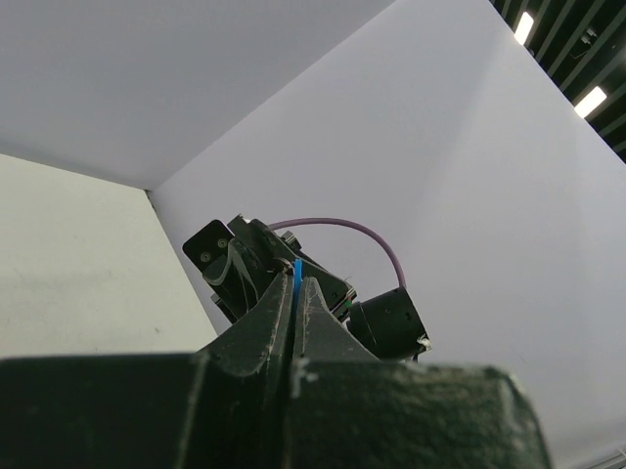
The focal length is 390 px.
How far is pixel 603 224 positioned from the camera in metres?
0.74

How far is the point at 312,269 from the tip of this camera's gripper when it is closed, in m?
0.09

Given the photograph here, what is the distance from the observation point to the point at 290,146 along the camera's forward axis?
0.96 m

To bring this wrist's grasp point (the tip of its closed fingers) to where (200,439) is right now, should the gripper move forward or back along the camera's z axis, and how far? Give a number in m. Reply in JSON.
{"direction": "back", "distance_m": 0.112}

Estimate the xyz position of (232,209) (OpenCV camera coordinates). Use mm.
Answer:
(-203, -76, 994)

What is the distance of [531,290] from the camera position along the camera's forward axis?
2.522ft

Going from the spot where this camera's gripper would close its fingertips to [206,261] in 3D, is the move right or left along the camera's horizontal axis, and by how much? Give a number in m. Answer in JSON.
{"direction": "left", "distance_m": 0.081}

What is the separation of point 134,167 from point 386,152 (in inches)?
23.94

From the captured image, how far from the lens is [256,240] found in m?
0.28

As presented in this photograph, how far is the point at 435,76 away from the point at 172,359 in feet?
3.16

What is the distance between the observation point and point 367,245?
0.88 metres

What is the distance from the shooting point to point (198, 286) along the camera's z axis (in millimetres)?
978

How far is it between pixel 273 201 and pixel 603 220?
2.300 feet

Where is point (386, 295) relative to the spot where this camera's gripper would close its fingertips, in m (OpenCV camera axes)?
(0.069, 0.030, 0.174)

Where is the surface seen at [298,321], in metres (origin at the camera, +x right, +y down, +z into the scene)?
(-0.003, 0.021, 0.096)

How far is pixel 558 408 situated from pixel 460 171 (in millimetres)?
510

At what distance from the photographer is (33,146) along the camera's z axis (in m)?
0.72

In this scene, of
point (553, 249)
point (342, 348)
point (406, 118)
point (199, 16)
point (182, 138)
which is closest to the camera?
point (342, 348)

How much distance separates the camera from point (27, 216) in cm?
64.6

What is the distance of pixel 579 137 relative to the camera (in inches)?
30.32

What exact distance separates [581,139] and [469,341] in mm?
469

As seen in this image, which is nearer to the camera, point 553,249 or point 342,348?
point 342,348

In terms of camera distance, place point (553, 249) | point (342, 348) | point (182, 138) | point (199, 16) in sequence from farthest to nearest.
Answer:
point (182, 138) → point (553, 249) → point (199, 16) → point (342, 348)

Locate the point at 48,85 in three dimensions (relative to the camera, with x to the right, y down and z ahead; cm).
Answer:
(-43.5, -25.5, 63.0)

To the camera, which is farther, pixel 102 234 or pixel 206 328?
pixel 206 328

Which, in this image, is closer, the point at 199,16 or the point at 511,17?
the point at 199,16

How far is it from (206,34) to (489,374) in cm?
81.7
